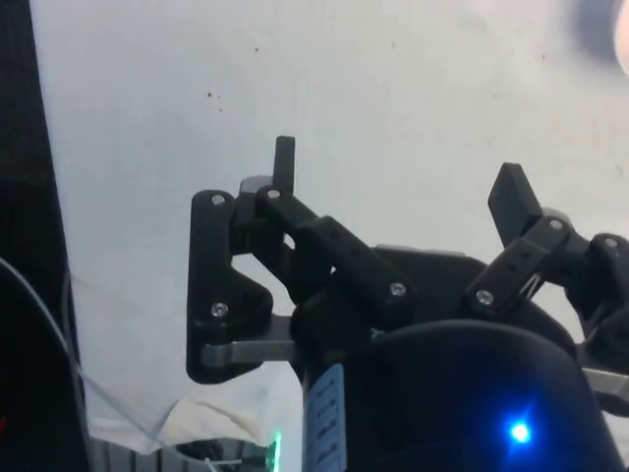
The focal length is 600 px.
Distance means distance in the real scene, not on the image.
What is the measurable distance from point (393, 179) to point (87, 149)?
29.7 cm

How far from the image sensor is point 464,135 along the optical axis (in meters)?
0.555

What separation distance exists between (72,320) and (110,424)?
21.1 centimetres

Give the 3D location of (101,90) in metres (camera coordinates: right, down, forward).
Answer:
(-0.193, -0.139, 0.540)

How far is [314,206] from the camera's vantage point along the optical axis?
2.005 ft

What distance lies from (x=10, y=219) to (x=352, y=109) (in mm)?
583

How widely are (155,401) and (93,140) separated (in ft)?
1.346

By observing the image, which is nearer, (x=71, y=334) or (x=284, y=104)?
(x=284, y=104)

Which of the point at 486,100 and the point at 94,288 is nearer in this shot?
the point at 486,100

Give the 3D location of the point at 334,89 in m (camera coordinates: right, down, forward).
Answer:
(0.016, -0.139, 0.531)

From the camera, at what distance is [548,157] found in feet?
1.861

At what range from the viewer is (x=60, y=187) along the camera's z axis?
608 millimetres

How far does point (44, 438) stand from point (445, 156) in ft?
2.903

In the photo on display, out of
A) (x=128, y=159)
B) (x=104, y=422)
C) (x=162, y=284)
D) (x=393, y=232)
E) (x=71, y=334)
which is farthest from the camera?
(x=104, y=422)

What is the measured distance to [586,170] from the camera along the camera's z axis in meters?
0.574

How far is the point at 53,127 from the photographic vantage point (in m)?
0.565

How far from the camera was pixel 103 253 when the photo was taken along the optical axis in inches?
26.10

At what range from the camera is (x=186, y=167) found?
1.930 feet

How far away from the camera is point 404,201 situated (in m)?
0.604

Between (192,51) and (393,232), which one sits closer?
(192,51)

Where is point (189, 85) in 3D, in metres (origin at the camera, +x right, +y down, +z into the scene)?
(-0.113, -0.143, 0.534)

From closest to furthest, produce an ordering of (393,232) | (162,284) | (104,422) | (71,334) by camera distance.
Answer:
(393,232) → (162,284) → (71,334) → (104,422)

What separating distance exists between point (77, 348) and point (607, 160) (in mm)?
657
